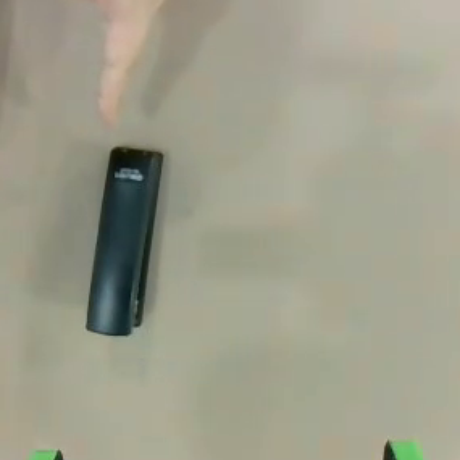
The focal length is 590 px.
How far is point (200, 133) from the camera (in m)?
0.37
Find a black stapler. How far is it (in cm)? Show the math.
Position in the image: (121, 249)
Endpoints: (112, 334), (136, 151)
Size in the image = √((136 - 112)² + (334 - 151)²) = 185 px
Real size ≈ 11.0 cm
Depth = focal length × real size / size in the image = 590 × 11.0 / 185 = 35.1 cm
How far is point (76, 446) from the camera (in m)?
0.42
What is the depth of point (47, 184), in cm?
37.8
